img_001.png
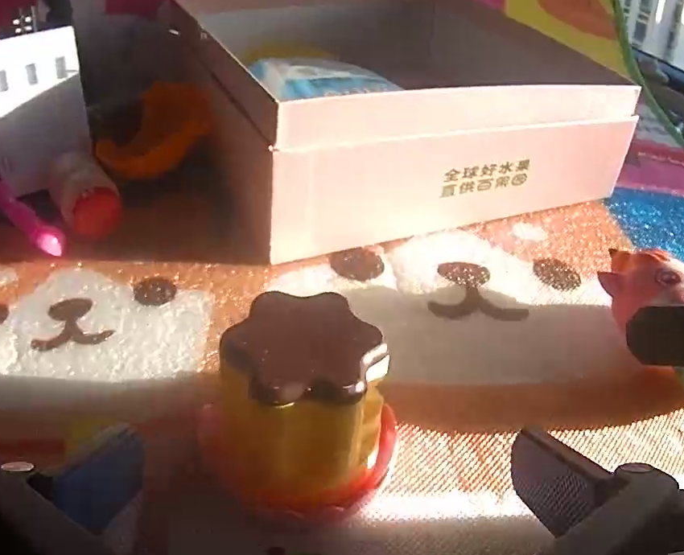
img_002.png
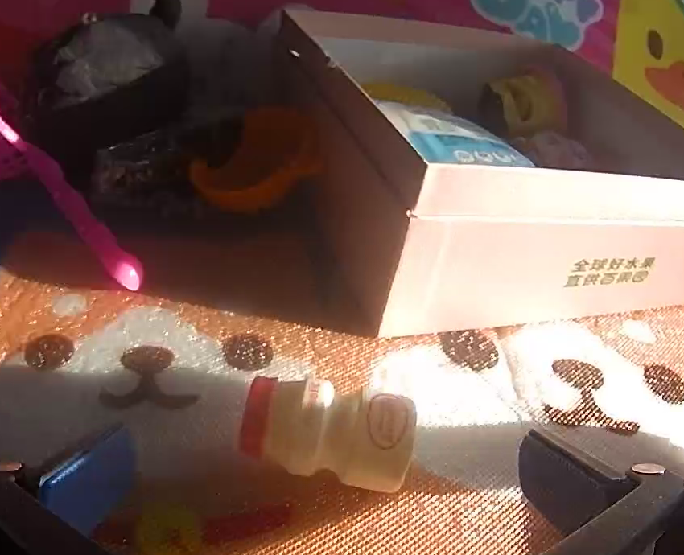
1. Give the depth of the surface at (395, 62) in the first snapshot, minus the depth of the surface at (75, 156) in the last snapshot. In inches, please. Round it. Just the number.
7
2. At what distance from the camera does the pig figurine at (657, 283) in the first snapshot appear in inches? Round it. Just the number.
7
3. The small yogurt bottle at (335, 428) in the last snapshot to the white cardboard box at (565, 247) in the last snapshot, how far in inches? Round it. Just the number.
5
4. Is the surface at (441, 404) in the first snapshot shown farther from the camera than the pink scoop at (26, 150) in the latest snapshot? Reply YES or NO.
NO
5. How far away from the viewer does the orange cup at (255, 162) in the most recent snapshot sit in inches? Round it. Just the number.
10
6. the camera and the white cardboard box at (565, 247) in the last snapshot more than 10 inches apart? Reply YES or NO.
NO
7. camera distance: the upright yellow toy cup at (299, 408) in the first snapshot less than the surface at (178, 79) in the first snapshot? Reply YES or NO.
YES
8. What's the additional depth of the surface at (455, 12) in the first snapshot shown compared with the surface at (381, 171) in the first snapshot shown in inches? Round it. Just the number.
6
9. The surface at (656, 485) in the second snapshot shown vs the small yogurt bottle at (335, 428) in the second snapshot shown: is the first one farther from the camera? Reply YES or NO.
NO
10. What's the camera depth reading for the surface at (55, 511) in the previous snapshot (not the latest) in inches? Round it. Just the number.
3
